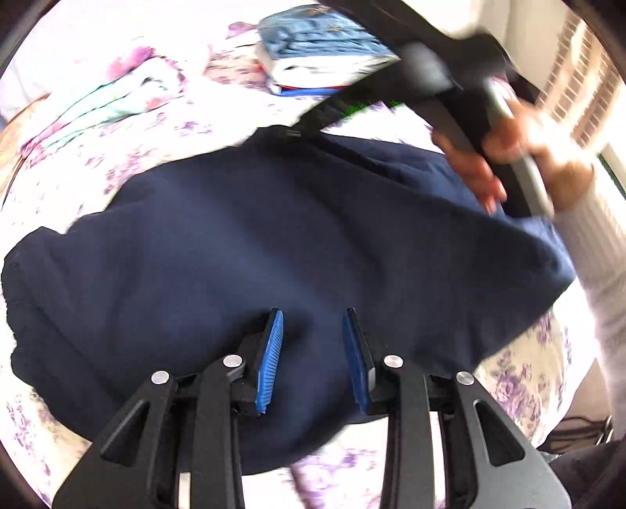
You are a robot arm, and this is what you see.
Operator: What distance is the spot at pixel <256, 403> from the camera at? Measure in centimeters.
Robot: 6.2
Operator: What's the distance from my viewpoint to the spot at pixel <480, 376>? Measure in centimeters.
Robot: 13.3
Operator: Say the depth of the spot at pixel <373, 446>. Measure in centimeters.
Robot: 11.1
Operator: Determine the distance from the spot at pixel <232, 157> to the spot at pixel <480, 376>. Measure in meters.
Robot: 0.255
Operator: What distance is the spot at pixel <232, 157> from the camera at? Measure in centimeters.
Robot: 16.7
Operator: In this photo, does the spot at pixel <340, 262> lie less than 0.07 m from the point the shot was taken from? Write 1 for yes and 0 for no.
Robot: 0
